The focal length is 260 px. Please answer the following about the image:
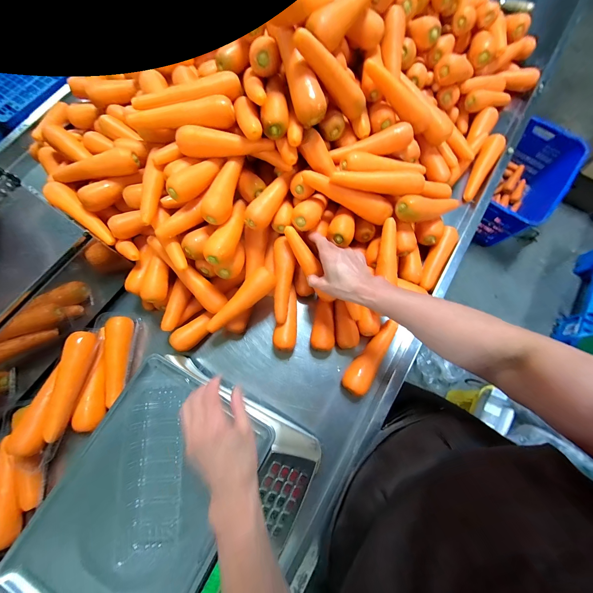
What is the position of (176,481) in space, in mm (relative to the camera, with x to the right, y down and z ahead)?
(-175, 270, 372)

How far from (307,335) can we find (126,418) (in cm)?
33.6

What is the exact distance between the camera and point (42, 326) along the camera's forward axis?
0.48m

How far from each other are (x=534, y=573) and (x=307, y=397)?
0.39m

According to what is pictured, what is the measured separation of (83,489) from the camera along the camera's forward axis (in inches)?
14.39

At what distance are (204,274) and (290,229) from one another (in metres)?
0.19

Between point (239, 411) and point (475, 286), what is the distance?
155.6 centimetres

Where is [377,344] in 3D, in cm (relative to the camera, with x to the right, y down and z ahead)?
(15.8, 9.4, 49.7)

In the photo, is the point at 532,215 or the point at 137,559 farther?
the point at 532,215

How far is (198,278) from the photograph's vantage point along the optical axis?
495mm

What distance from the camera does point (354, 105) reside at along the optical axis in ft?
1.49

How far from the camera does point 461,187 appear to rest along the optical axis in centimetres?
65.2

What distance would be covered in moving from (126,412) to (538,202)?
1960mm

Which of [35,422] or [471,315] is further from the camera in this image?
[35,422]

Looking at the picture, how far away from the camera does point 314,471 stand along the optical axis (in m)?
0.44

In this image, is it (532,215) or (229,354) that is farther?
(532,215)

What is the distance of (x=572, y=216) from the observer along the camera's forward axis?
1.49 metres

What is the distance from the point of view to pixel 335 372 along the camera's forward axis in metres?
0.52

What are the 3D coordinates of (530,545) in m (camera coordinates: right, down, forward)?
(0.137, 0.146, 0.150)

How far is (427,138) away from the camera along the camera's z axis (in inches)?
21.21

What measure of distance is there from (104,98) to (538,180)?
2.00 m

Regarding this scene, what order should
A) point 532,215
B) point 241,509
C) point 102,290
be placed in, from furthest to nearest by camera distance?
point 532,215
point 102,290
point 241,509

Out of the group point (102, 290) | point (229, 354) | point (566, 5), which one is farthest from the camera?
point (566, 5)
